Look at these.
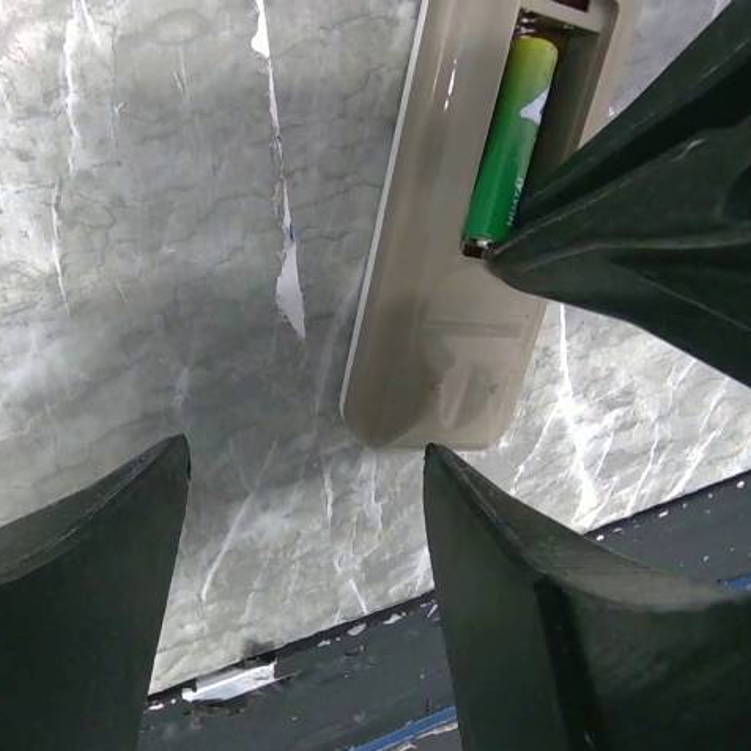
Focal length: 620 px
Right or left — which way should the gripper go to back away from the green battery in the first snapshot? Left.
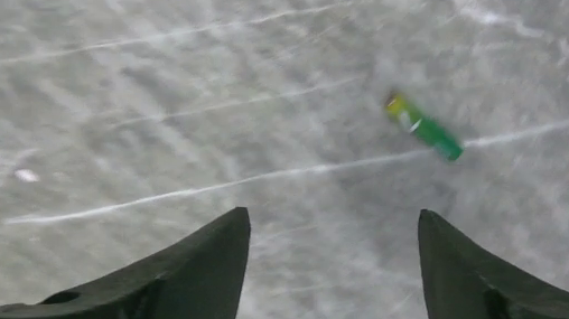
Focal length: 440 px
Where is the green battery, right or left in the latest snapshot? Right.
